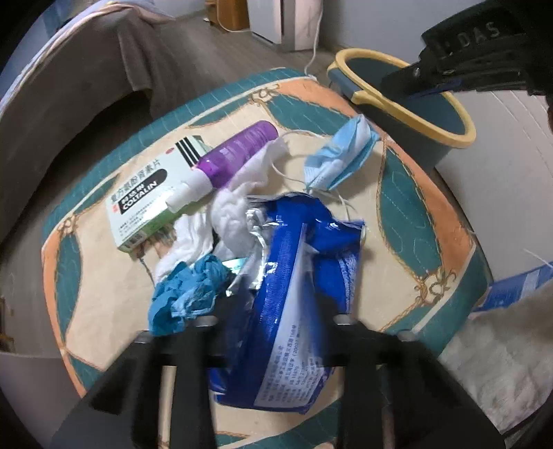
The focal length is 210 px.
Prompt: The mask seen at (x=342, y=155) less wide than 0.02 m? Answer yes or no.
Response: no

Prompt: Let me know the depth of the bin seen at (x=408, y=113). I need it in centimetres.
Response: 18.4 cm

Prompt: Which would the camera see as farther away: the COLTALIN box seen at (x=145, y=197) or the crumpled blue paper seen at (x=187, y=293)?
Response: the COLTALIN box

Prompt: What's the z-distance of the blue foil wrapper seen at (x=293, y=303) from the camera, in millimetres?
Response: 107 mm

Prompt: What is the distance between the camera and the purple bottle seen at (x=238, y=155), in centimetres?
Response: 16.9 cm

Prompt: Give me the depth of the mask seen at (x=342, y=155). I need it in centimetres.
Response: 16.3 cm

